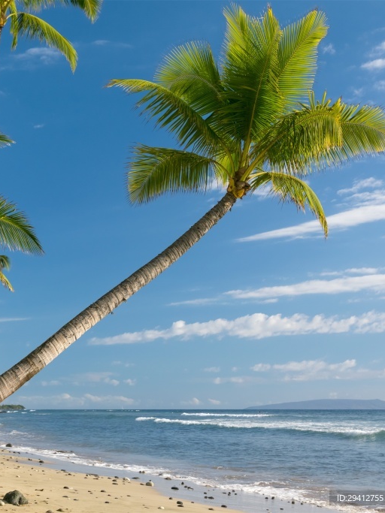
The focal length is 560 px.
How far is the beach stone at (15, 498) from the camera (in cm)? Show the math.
Edge pixels: (4, 495), (28, 502)
Physical size ≈ 33.1 cm
Apparent size = √((28 − 4)² + (502 − 495)²) = 25 px
Depth = focal length × physical size ÷ apparent size = 560 × 33.1 ÷ 25 = 741.4 cm
